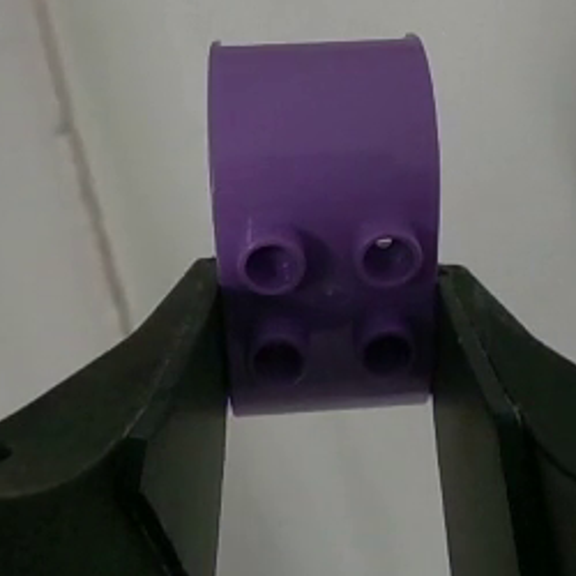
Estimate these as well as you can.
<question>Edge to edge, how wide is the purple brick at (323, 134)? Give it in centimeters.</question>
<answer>Roughly 3.1 centimeters.</answer>
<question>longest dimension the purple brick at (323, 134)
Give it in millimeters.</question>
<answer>Around 55 millimeters, longest side.</answer>
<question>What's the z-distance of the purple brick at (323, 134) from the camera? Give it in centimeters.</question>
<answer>About 12.5 centimeters.</answer>
